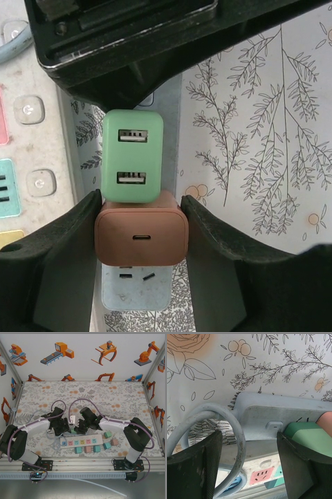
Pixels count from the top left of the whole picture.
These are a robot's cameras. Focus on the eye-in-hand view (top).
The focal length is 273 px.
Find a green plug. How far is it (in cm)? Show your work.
Position in the image: (132, 156)
Edge pixels: (130, 202), (133, 110)
Span in the image = √((133 − 130)² + (202 − 110)²) = 92 px
Real span ≈ 3.9 cm
Distance = focal length × real span ÷ span in the image = 273 × 3.9 ÷ 92 = 11.6 cm
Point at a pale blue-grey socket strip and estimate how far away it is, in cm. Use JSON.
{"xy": [134, 290], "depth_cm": 16.6}
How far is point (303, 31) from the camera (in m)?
0.189
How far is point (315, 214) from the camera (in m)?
0.201
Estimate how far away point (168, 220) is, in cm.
11.8
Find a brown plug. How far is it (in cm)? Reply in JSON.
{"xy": [141, 235], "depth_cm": 11.9}
